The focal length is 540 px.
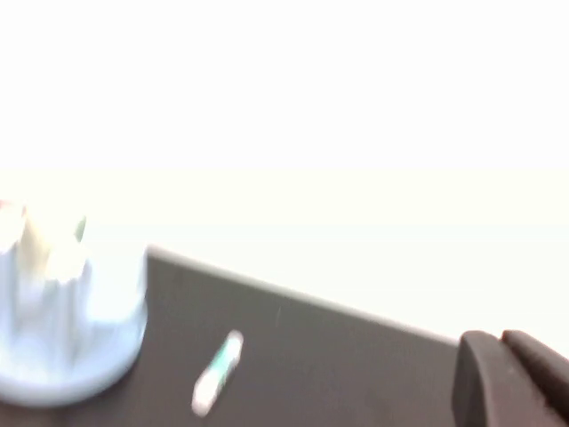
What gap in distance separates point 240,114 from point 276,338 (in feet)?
0.943

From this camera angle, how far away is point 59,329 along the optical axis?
55.5 centimetres

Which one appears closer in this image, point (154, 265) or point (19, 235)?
point (19, 235)

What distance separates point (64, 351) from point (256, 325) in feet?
0.774

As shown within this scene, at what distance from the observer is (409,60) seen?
0.599 metres

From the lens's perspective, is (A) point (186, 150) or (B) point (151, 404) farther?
(A) point (186, 150)

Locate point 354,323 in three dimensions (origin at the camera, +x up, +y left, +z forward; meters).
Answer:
(-0.143, -0.107, 0.748)

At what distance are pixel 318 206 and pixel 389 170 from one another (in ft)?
0.351

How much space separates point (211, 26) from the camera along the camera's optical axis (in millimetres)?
617

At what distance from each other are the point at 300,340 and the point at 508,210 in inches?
12.11

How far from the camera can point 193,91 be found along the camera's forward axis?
2.179 feet

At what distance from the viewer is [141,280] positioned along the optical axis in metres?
0.557

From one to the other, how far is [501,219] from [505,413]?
649 millimetres

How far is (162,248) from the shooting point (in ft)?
2.525

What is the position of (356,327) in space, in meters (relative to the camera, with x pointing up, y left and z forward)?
(-0.148, -0.109, 0.742)

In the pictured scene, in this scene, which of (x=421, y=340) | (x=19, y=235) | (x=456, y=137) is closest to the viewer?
(x=19, y=235)

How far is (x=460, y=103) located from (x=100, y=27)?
1.403 feet

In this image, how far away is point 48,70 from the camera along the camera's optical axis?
0.684m

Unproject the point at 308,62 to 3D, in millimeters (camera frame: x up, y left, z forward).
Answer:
(182, -36, 620)

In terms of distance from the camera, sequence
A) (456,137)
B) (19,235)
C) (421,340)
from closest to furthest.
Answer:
(19,235) → (456,137) → (421,340)

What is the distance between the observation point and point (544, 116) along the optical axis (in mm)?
604

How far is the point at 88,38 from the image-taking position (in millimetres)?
652
